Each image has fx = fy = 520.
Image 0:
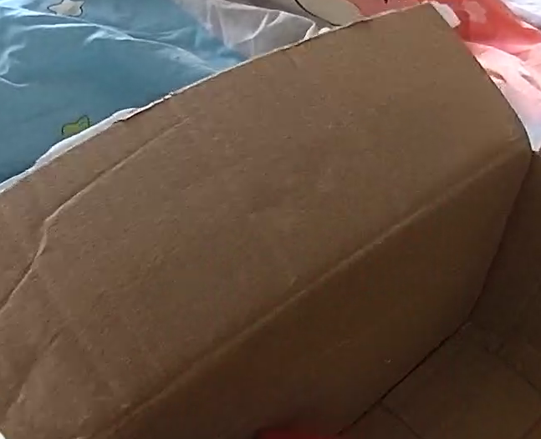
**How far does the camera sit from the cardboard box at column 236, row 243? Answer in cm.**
15.6 cm

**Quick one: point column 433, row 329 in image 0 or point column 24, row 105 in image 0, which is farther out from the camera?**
Point column 24, row 105 in image 0

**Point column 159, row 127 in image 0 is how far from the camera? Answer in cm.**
15.7 cm

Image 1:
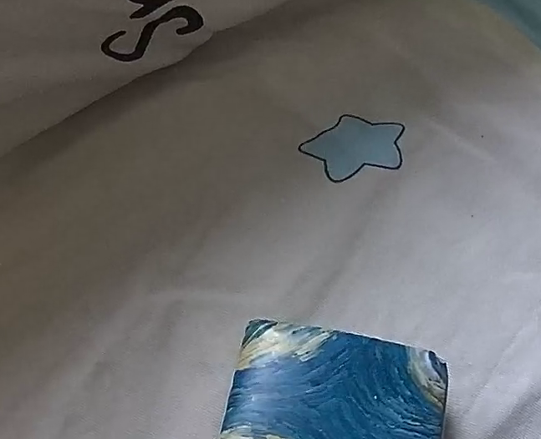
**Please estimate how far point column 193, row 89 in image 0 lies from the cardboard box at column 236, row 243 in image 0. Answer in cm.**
5.3 cm

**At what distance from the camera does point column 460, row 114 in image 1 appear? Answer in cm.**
17.2 cm

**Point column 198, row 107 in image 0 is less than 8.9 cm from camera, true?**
Nope

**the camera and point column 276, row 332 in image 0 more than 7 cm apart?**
Yep

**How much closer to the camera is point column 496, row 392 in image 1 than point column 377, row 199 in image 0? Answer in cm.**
6.2 cm

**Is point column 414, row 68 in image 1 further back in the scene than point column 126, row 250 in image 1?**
Yep

